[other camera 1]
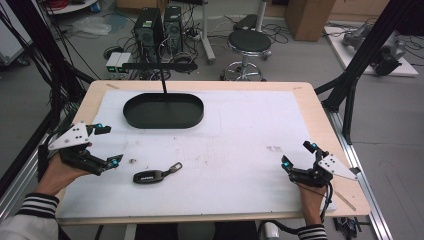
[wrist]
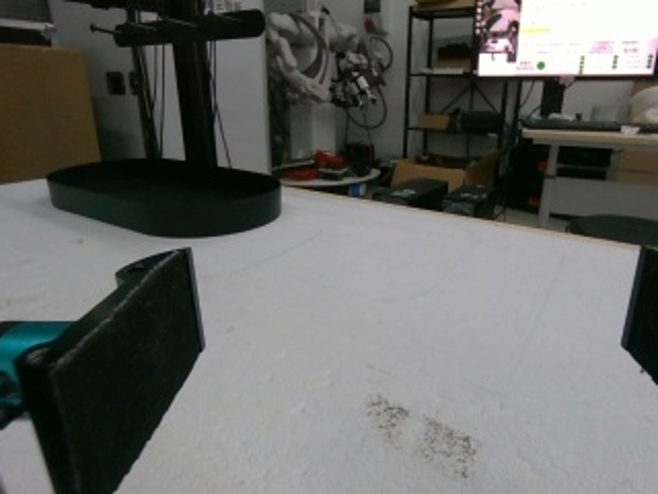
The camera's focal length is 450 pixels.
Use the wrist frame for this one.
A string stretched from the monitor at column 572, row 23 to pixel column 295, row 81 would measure 1.37 meters.
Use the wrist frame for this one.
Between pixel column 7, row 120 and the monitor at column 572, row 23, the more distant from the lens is the monitor at column 572, row 23.
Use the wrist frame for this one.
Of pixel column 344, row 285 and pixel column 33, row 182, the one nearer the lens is pixel column 344, row 285.
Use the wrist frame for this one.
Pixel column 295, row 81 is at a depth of 2.37 meters.
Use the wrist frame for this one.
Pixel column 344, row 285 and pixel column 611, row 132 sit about 1.28 meters from each other.
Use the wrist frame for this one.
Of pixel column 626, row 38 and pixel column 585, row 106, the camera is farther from pixel column 585, row 106.
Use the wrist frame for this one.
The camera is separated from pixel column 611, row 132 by 1.23 meters.
